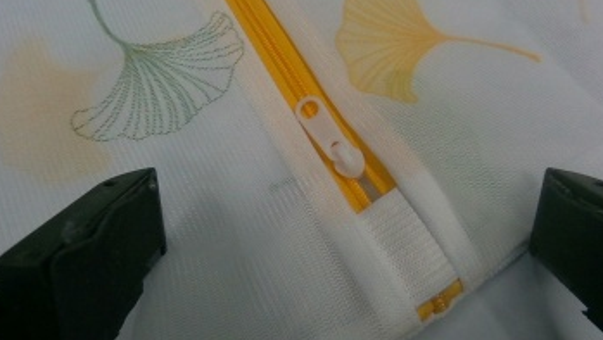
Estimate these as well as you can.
Q1. please estimate depth for the surface at (173, 314)
A1. 0.079 m

Q2. what is distance of the orange zipper seen at (268, 31) to the camera
A2. 0.119 m

Q3. In the actual world, the surface at (453, 237) is how far from the surface at (215, 149)?
A3. 0.067 m

Q4. How far does the camera sit from the surface at (455, 35)?
A4. 0.115 m

Q5. Less than 0.2 m from the camera: is that where the surface at (488, 171) is? Return a boolean.
A5. true

Q6. I'd like the distance from the camera to the surface at (332, 30).
A6. 0.119 m

